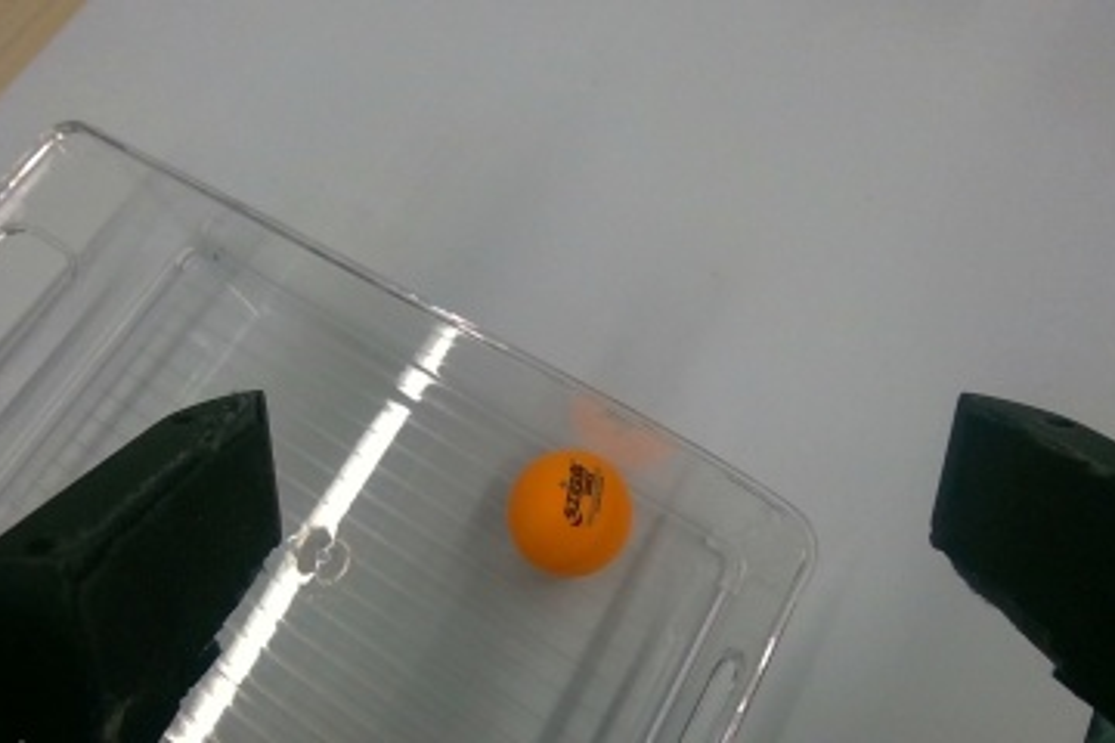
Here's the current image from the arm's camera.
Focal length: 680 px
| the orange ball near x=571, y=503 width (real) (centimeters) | 3.7 |
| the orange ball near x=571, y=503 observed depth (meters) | 0.201 |
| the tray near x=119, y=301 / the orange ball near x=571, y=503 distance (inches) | 8.4 |
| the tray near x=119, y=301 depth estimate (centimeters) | 28.0 |
